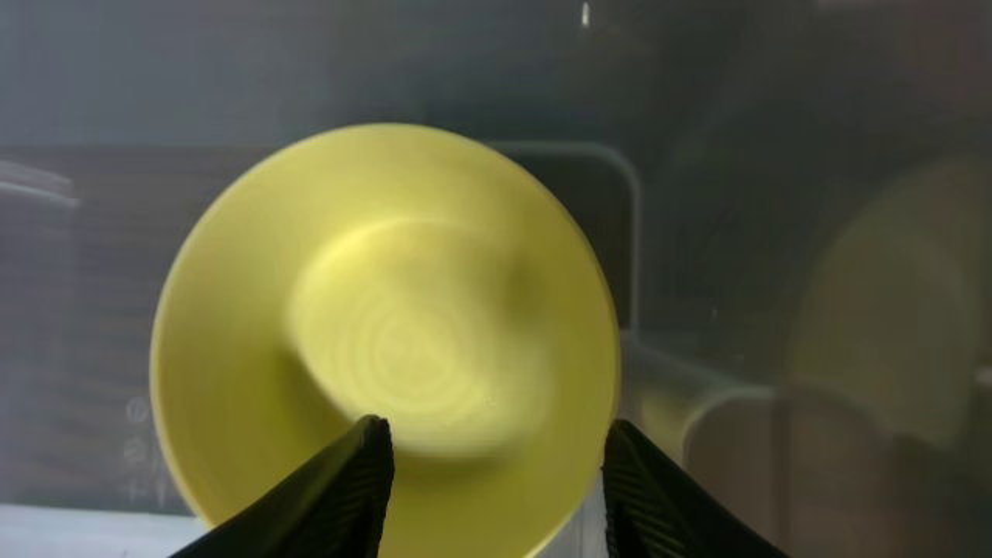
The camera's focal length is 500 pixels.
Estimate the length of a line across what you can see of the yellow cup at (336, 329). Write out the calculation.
Real span ≈ 11.5 cm
Edges: (161, 296), (617, 382)
Span in the image = √((617 - 161)² + (382 - 296)²) = 464 px
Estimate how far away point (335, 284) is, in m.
0.169
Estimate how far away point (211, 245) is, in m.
0.131
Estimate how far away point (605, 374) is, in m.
0.121
